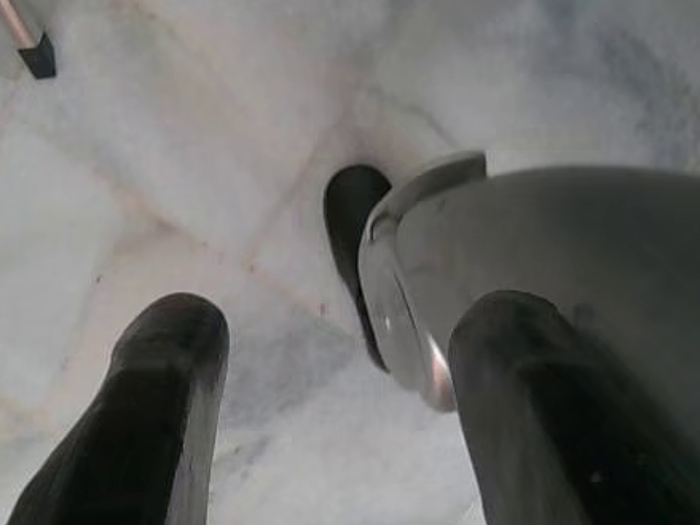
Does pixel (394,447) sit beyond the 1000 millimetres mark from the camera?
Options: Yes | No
No
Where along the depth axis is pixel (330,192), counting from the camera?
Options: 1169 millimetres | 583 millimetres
583 millimetres
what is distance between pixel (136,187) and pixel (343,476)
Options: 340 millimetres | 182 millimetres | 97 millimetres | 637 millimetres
340 millimetres
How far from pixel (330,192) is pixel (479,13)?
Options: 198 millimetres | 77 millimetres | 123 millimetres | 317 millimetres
198 millimetres
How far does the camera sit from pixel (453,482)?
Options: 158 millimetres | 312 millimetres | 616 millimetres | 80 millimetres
616 millimetres
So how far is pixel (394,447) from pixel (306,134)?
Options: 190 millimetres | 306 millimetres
306 millimetres
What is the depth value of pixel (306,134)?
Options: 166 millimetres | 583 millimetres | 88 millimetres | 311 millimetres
583 millimetres
